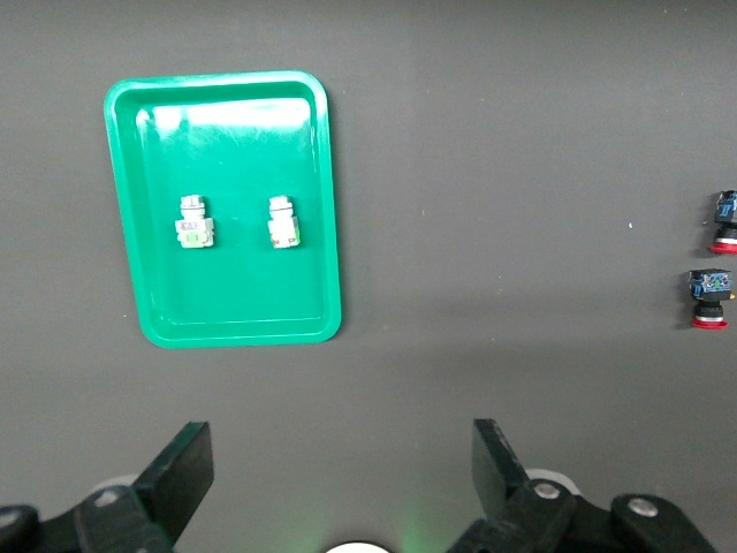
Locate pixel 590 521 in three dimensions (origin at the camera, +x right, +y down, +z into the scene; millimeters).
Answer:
(50, 55, 101)

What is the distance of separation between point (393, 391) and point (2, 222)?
0.56m

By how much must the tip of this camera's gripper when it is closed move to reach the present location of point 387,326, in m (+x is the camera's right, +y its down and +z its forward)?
(0.031, -0.001, 0.440)

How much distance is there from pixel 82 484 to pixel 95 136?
0.51 metres

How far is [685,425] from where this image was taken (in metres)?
0.63

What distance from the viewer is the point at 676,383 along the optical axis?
61.8 cm

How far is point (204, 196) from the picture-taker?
56.8 centimetres

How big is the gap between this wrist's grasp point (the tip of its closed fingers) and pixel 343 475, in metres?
0.54

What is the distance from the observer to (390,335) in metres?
0.61

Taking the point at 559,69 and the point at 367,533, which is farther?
the point at 367,533

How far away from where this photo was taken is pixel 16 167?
563mm

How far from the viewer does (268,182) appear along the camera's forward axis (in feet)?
1.85

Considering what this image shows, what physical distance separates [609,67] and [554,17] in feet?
0.29

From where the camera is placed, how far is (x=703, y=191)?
1.834ft

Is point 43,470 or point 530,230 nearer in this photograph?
point 530,230

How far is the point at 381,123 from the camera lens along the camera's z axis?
547 millimetres

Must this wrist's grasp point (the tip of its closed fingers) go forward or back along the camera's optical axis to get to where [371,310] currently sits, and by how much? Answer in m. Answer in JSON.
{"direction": "forward", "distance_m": 0.436}

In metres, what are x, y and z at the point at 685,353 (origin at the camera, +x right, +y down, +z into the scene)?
(0.431, 0.099, 0.608)

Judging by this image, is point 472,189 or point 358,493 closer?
point 472,189

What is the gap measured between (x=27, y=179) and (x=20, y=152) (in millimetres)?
33

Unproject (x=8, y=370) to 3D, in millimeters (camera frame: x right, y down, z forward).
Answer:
(-514, 126, 626)

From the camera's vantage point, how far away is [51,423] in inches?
25.36

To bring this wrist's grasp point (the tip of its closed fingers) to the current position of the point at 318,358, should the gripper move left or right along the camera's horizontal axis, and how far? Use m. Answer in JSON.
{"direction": "left", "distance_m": 0.064}

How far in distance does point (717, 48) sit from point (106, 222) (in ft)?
2.56

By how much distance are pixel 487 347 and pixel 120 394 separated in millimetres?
523
